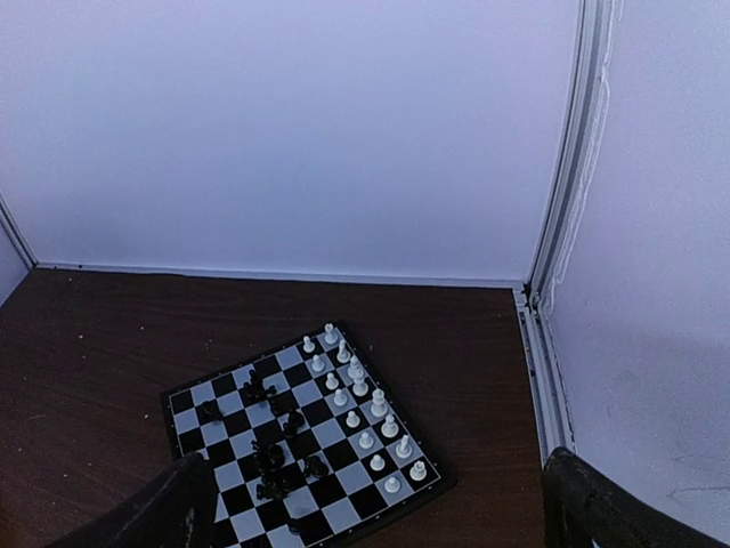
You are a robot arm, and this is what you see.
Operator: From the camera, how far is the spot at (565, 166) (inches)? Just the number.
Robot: 18.9
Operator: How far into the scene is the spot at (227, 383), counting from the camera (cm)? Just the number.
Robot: 47.3
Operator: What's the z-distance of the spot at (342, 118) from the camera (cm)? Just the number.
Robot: 48.9
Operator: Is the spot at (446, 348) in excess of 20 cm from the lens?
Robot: yes
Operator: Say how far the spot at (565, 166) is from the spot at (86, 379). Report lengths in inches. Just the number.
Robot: 31.2
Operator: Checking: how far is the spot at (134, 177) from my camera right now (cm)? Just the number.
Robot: 57.4
